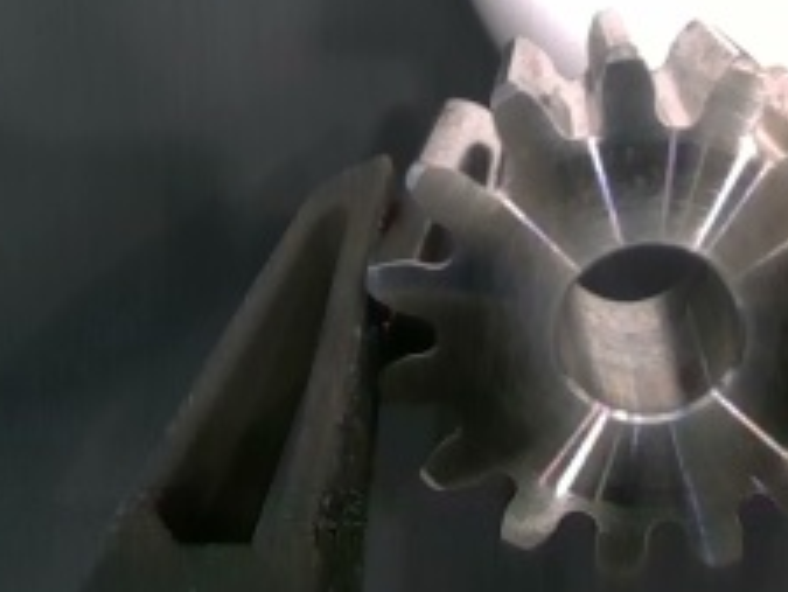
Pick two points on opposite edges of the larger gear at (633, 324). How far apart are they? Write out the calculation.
Physical size ≈ 4.8 cm
Edges: (511, 542), (776, 72)
Size in the image = √((776 - 511)² + (542 - 72)²) = 540 px
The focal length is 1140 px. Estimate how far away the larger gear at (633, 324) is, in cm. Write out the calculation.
Depth = focal length · physical size / size in the image = 1140 · 4.8 / 540 = 10.1 cm
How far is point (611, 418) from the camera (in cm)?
10.0
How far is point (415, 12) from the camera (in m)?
0.190
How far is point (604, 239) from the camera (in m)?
0.097
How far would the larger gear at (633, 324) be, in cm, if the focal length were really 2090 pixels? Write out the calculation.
Depth = focal length · physical size / size in the image = 2090 · 4.8 / 540 = 18.6 cm
